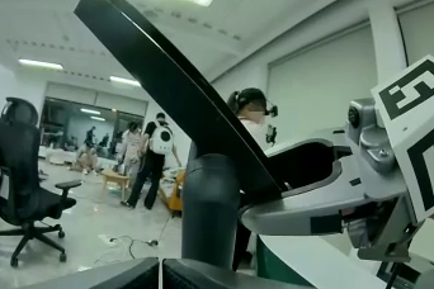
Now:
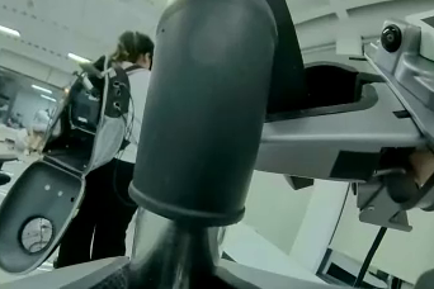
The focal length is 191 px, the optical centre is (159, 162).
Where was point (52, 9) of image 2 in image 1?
[87, 39]
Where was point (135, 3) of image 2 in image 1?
[161, 19]
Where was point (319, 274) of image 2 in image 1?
[382, 274]
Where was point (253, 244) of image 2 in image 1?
[311, 247]
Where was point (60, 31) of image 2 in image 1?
[98, 57]
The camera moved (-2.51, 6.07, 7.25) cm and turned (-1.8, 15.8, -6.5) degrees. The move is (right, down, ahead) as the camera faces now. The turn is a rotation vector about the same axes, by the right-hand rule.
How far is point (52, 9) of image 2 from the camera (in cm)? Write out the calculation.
Same point in image 1: (87, 39)
Lens distortion: too large to triangulate
Depth ≈ 266.4 cm
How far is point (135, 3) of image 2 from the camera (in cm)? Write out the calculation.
Same point in image 1: (161, 19)
Lens distortion: too large to triangulate
Depth ≈ 208.6 cm
